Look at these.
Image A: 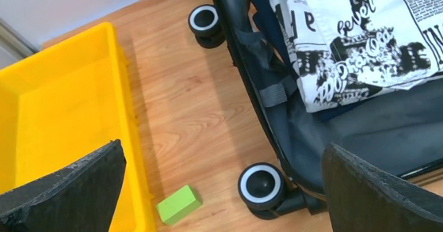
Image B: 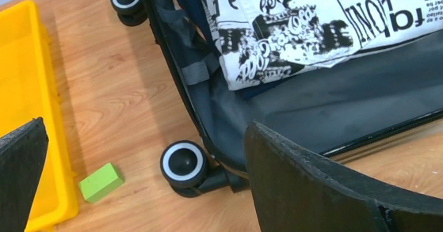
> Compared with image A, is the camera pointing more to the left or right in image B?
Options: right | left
right
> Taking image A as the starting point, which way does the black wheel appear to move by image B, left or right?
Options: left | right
left
